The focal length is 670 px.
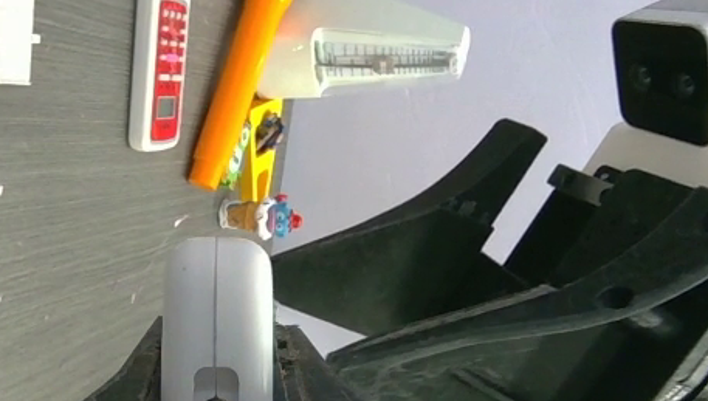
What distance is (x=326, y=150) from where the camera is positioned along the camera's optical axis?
870 mm

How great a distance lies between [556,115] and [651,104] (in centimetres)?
58.8

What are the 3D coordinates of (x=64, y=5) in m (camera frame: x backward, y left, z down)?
(-0.362, 0.163, -0.111)

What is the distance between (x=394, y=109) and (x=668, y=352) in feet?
2.228

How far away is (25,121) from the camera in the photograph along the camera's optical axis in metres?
0.344

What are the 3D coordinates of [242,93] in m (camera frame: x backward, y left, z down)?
(-0.576, 0.098, -0.092)

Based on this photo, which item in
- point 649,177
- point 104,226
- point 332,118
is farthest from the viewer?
point 332,118

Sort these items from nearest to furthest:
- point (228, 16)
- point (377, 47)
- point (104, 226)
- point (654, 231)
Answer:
point (654, 231) < point (104, 226) < point (228, 16) < point (377, 47)

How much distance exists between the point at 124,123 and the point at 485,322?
336 millimetres

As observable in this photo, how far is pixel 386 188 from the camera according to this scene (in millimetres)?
860

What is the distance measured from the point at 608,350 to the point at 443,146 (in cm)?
65.5

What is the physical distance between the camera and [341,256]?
0.247 metres

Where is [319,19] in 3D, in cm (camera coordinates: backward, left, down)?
(-63.3, 3.4, -16.7)

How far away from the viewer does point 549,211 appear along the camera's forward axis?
274 mm

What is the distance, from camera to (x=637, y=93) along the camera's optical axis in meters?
0.255

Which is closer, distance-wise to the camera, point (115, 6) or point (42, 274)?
point (42, 274)

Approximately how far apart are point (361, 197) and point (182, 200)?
346 mm

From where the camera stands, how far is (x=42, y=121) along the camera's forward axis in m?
0.358

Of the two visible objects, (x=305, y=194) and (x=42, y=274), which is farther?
(x=305, y=194)

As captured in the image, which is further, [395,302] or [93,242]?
[93,242]

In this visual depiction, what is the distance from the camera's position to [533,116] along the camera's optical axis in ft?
2.709

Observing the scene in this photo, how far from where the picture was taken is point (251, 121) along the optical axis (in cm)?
65.3
